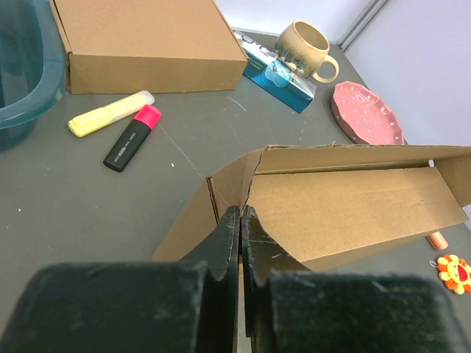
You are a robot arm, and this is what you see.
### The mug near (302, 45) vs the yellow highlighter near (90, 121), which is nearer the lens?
The yellow highlighter

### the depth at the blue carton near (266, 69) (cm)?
52.8 centimetres

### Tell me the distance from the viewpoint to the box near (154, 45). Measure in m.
0.384 metres

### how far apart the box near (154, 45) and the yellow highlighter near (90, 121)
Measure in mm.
135 millimetres

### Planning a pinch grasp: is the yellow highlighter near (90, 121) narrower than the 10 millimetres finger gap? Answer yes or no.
No

